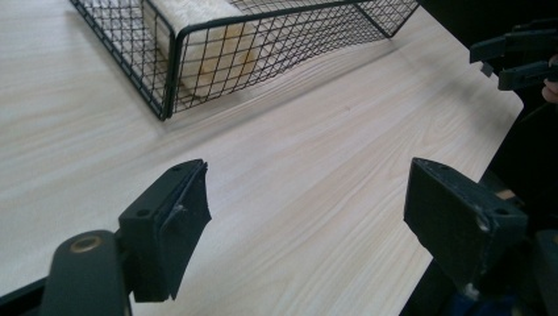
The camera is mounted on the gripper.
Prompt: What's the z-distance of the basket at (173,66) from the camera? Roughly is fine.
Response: 157 millimeters

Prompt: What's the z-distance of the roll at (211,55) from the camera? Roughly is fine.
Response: 190 millimeters

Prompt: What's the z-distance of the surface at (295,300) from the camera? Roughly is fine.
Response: 176 millimeters

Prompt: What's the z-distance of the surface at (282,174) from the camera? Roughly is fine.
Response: 221 millimeters

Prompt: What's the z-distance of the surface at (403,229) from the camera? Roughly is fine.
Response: 240 millimeters

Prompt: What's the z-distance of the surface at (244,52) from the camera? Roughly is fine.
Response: 204 millimeters

